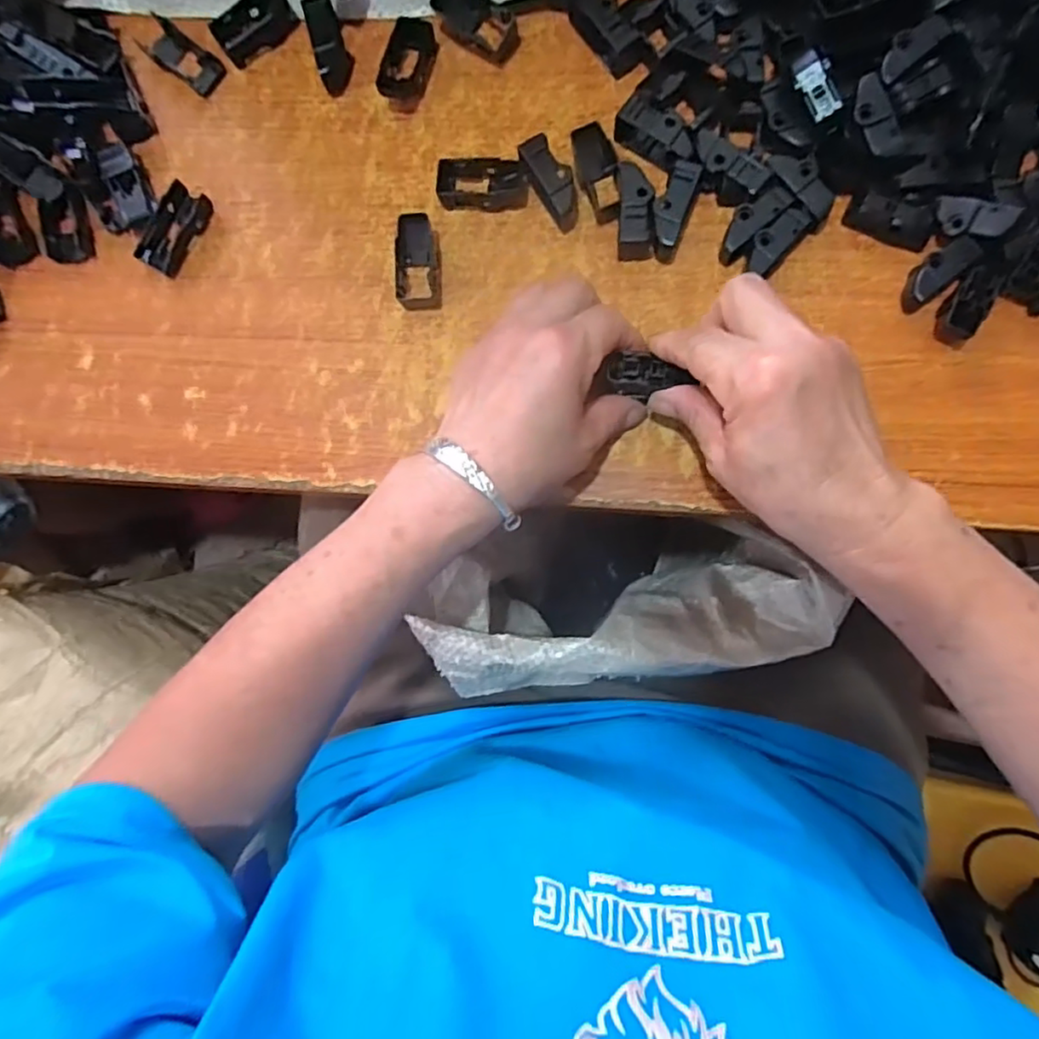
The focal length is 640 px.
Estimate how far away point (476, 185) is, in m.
0.370
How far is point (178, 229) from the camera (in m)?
0.393
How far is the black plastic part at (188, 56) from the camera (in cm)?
40.6
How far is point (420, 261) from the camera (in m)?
0.365
